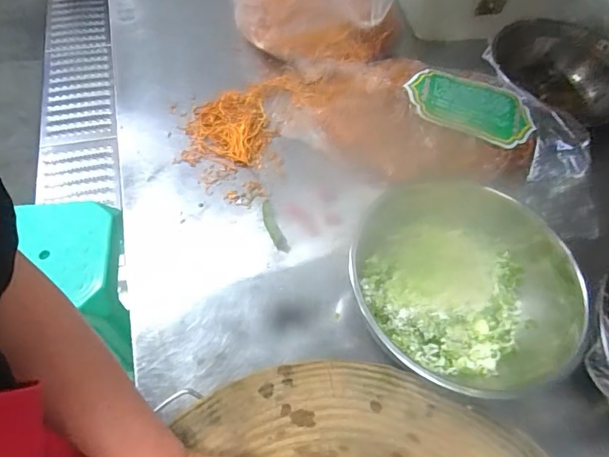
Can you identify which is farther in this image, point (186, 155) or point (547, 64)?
point (547, 64)

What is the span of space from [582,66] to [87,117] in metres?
1.70

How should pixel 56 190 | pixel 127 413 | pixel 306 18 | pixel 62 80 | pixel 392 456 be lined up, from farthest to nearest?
pixel 62 80, pixel 56 190, pixel 306 18, pixel 392 456, pixel 127 413

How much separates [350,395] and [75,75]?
2113 millimetres

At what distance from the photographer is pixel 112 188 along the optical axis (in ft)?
5.31

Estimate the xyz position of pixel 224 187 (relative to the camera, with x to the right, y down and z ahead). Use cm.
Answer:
(-11.5, -5.9, 62.8)

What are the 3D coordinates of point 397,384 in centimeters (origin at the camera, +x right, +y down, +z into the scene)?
(8.6, 14.5, 42.0)

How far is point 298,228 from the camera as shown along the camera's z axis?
610 mm

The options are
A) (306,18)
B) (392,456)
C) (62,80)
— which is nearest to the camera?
(392,456)

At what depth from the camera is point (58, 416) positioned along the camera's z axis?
0.29 meters

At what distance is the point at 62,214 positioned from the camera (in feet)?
3.25

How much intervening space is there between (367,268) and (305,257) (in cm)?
8.3

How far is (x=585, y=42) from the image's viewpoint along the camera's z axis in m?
0.76

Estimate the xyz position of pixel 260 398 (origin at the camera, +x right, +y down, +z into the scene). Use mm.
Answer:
(-41, 155, 404)

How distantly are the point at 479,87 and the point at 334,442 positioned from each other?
1.647 feet

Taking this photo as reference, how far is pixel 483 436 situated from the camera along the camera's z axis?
40.4cm

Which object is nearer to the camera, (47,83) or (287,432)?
(287,432)

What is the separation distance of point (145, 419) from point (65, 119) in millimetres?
1797

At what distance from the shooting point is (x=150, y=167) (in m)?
0.66

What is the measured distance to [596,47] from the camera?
0.75 m

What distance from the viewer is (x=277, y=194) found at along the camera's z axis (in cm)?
63.7

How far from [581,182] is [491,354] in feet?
0.82

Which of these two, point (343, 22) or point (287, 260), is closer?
point (287, 260)
